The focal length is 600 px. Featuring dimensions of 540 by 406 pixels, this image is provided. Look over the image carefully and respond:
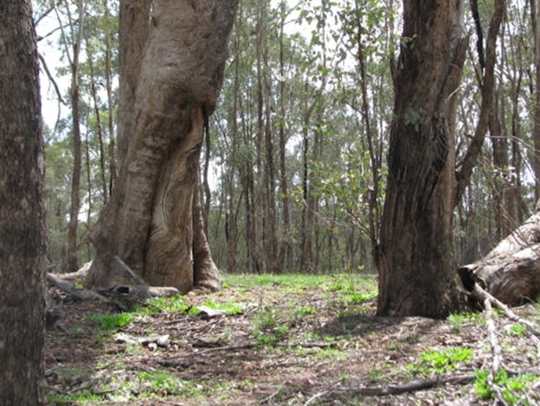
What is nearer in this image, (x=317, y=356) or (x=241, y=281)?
(x=317, y=356)

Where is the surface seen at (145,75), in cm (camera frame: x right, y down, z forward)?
(-164, -169, 798)

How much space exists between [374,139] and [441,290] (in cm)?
384

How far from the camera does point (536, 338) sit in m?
4.63

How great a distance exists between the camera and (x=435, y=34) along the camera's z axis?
19.4 ft

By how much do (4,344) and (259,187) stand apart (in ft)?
67.0

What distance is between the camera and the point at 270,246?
24.4 meters

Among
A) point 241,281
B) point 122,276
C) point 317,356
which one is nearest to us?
point 317,356

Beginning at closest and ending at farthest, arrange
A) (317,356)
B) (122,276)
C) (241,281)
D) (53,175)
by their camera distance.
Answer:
(317,356), (122,276), (241,281), (53,175)

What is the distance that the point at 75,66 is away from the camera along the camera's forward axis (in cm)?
1907

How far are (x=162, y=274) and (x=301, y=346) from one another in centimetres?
365

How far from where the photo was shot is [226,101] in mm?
29751

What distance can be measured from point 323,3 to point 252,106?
2422 cm

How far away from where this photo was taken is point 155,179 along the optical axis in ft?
27.6

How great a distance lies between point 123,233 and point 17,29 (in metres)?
5.89

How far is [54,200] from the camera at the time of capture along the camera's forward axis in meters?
39.8

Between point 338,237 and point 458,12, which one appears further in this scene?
point 338,237

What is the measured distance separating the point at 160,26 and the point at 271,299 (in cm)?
390

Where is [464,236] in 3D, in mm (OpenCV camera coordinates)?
(4354, 754, 13370)

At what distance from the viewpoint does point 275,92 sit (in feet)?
93.1

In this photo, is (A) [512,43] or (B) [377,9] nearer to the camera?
(B) [377,9]

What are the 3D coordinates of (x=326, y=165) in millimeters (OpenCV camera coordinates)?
(1093, -723, 11656)

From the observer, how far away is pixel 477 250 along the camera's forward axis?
8.18 m
